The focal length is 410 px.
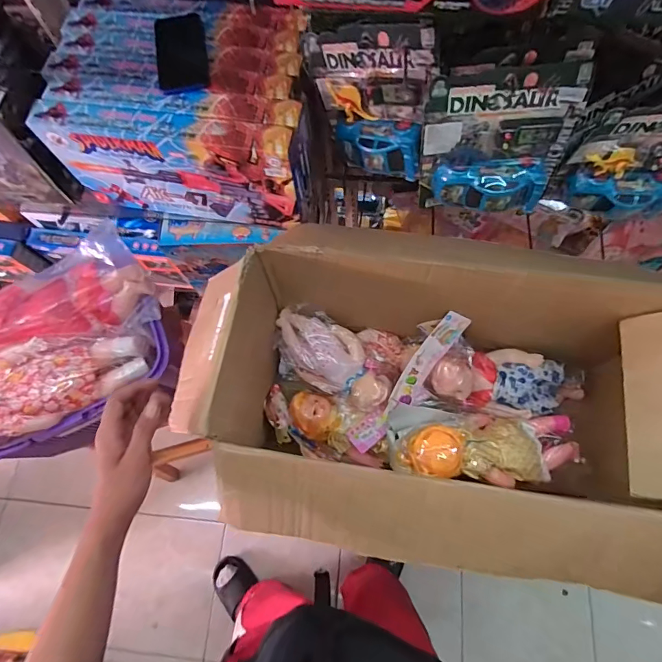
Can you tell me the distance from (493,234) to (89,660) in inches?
40.21

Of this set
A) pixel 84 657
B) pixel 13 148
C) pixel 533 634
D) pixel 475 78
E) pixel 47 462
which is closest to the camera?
pixel 84 657

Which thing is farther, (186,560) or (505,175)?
(186,560)

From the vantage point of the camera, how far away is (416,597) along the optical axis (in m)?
1.313

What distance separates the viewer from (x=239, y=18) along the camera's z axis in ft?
2.245

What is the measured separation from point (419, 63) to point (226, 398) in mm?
501

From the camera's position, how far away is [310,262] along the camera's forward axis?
607 millimetres

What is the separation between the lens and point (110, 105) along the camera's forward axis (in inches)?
24.93

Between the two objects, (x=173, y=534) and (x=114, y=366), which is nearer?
(x=114, y=366)

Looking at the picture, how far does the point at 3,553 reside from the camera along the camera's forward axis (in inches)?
54.94

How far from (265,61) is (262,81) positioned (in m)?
0.041

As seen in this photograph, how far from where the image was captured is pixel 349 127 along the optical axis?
639 millimetres

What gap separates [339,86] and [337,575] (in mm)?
1342

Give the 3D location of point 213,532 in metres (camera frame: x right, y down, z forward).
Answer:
(-0.389, 0.670, 1.373)

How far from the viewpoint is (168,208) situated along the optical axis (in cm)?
78.0

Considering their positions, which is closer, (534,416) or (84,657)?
(84,657)

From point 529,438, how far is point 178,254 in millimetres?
746

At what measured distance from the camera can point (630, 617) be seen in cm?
119.1

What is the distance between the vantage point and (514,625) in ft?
4.125

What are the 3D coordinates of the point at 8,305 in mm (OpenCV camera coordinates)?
(-528, -41, 687)

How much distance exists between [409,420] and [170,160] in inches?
22.99

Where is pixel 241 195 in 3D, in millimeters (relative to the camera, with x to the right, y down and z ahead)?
(-152, -229, 706)

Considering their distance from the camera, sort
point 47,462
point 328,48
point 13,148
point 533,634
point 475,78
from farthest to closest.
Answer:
point 47,462, point 533,634, point 13,148, point 328,48, point 475,78
